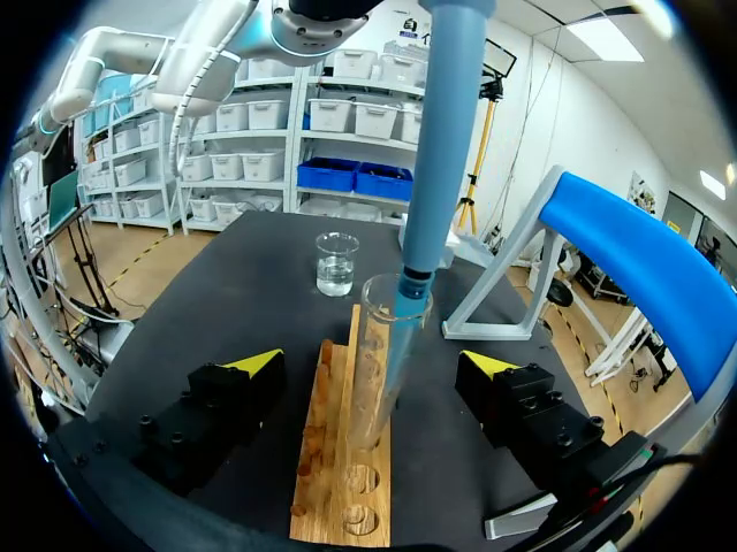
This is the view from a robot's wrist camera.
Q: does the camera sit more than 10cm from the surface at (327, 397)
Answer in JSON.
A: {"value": true}
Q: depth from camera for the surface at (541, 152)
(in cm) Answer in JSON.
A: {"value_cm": 193.4}
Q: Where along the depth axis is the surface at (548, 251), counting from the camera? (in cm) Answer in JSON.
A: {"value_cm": 26.2}
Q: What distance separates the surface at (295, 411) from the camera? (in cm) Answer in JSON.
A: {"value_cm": 21.3}
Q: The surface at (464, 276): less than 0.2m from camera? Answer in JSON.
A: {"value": false}
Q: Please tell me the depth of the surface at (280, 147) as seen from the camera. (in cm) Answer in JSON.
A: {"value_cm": 191.6}
